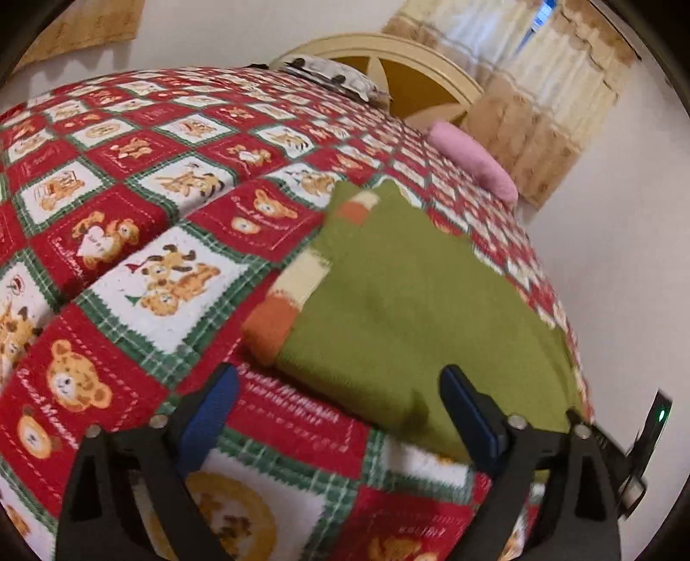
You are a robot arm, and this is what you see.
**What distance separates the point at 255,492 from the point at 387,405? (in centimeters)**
7.3

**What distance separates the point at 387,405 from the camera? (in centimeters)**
11.9

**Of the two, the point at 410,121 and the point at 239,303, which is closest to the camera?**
point at 239,303

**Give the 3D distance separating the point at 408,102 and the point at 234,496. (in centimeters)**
180.5

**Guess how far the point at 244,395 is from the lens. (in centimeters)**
10.7

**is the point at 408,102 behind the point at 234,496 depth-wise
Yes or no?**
Yes.

